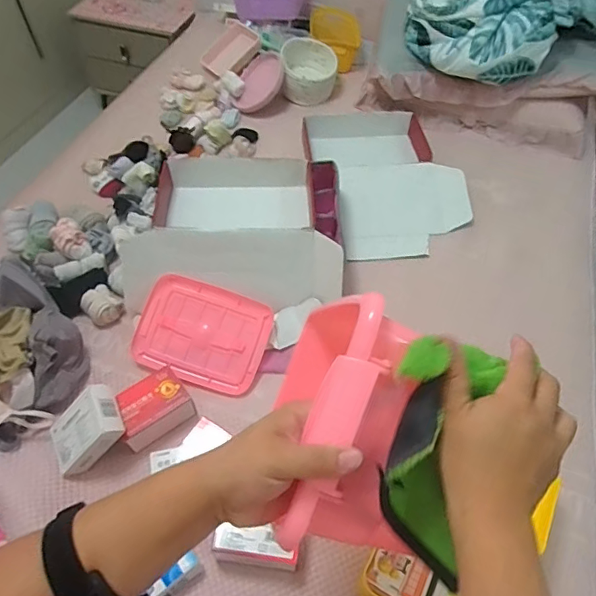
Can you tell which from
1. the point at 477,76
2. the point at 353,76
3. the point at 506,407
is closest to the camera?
the point at 506,407

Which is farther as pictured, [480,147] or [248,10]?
[248,10]

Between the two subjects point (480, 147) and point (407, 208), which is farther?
point (480, 147)

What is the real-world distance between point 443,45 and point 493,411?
1397mm

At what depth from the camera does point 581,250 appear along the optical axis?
4.123 feet

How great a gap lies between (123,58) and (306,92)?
3.692ft

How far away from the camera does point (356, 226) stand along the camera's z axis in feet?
4.193

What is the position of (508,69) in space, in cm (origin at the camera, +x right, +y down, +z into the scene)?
(61.0, -66.2, 141.1)

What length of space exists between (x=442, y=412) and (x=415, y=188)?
1.105 m

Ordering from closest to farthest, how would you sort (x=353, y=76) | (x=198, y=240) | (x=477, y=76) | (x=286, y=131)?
(x=198, y=240), (x=477, y=76), (x=286, y=131), (x=353, y=76)

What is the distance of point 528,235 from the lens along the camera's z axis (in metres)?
1.326

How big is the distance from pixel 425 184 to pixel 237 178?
51.7 cm

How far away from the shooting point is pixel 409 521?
32.5cm

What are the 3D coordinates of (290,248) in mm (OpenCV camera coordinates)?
(-16, -106, 1035)

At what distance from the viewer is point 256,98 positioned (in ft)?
5.310

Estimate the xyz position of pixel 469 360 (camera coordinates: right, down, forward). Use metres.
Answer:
(0.121, 0.044, 0.344)

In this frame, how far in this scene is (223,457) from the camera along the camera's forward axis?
12.74 inches

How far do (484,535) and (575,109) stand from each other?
5.063 ft

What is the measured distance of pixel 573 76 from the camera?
1.423m

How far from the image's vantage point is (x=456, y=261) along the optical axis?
122.6 centimetres

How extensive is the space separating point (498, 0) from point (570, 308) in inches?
34.70

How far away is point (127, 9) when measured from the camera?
7.261 feet
